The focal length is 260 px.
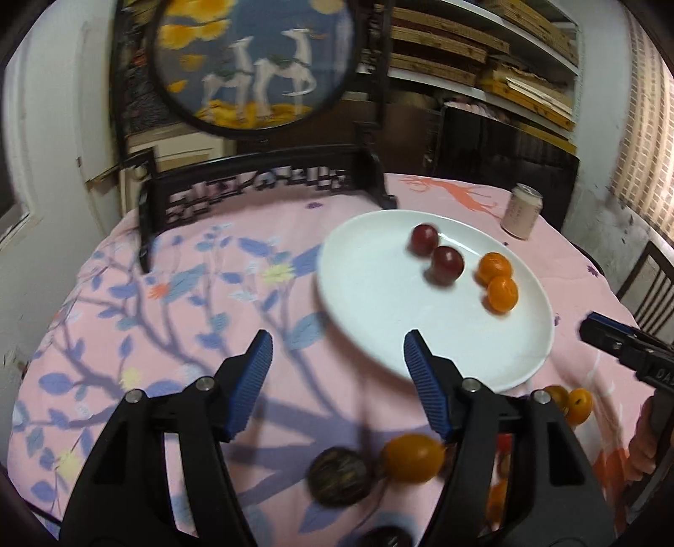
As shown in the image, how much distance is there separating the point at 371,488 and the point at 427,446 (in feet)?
0.15

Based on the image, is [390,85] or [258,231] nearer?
[258,231]

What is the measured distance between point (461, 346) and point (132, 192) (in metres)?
1.39

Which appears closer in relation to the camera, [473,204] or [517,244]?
[517,244]

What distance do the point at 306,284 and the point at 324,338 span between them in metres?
0.07

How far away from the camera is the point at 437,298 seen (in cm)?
25.1

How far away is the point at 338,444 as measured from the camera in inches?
5.56

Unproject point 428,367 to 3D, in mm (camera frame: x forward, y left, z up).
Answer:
(87, -34, -37)

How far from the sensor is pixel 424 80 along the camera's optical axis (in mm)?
866

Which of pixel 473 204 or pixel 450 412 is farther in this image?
pixel 473 204

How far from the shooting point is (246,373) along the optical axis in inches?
3.29

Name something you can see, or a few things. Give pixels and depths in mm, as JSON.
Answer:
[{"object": "pale drink can", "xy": [521, 211], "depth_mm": 361}, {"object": "dark brown round fruit", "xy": [339, 476], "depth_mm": 109}, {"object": "white plate", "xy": [371, 295], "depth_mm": 246}]

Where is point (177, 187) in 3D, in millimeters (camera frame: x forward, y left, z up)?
(292, 217, 108)

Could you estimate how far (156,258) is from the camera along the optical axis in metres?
0.28

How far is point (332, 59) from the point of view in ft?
0.94

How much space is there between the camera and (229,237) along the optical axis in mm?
308

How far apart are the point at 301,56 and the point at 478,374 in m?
0.42

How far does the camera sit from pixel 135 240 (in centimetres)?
29.7
